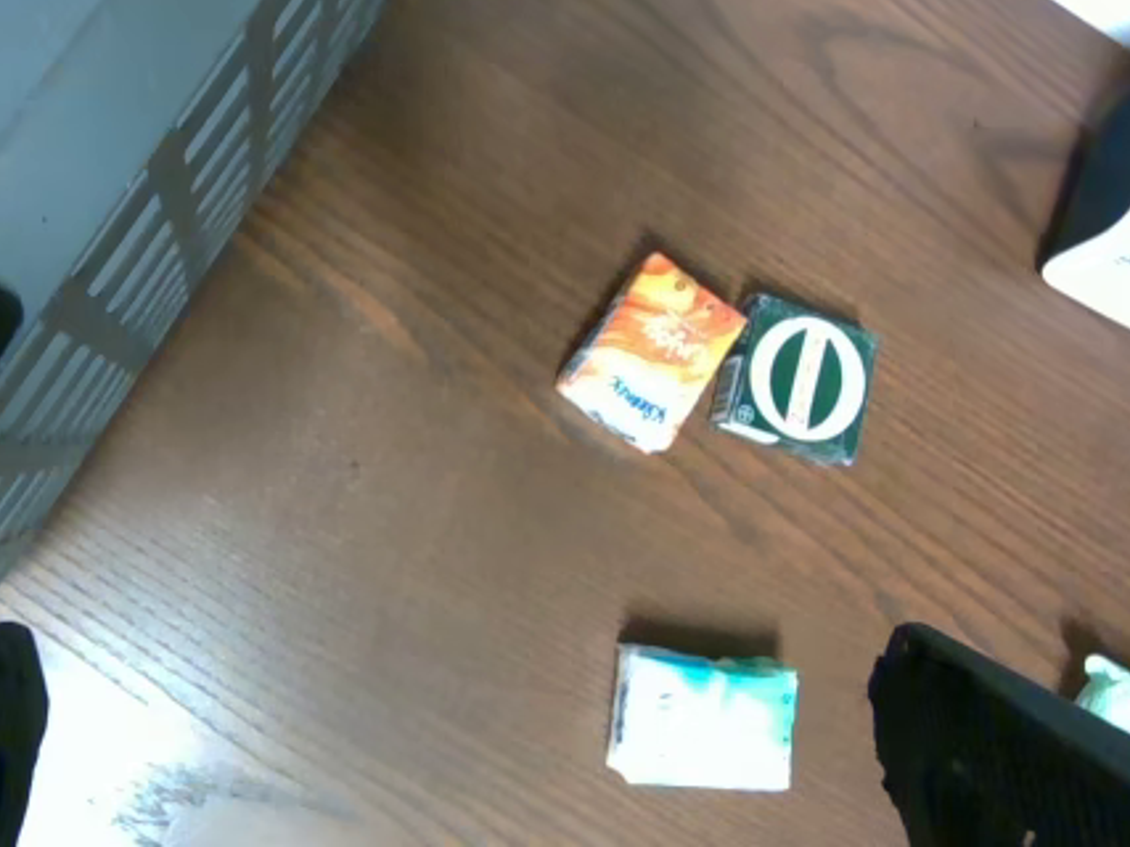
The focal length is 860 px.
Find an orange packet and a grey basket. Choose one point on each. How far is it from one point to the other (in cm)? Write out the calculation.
Orange packet: at (641, 369), depth ≈ 36.9 cm
Grey basket: at (228, 9), depth ≈ 18.3 cm
Offset in the image plane ≈ 15.0 cm
Depth offset = 36.9 - 18.3 = 18.6 cm
Total distance = √(offset in the image plane² + depth offset²) = √(15.0² + 18.6²) = 23.9 cm
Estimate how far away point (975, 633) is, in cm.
41.3
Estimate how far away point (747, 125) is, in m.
0.428
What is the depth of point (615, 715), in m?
0.362
